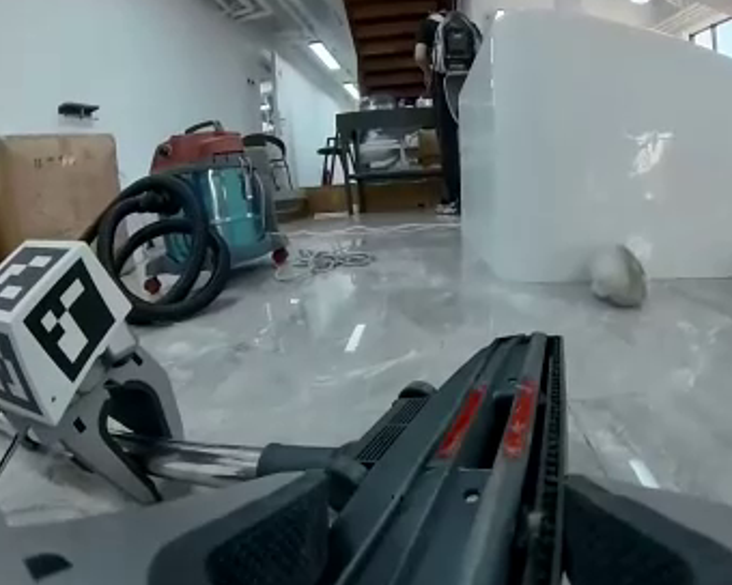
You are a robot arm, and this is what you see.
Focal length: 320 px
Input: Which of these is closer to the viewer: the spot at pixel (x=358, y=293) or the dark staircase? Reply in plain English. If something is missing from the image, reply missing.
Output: The spot at pixel (x=358, y=293), I think.
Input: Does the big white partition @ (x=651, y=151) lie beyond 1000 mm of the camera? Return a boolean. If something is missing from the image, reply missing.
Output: False
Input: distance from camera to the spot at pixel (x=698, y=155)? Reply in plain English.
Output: The camera is 461 mm from the spot at pixel (x=698, y=155).
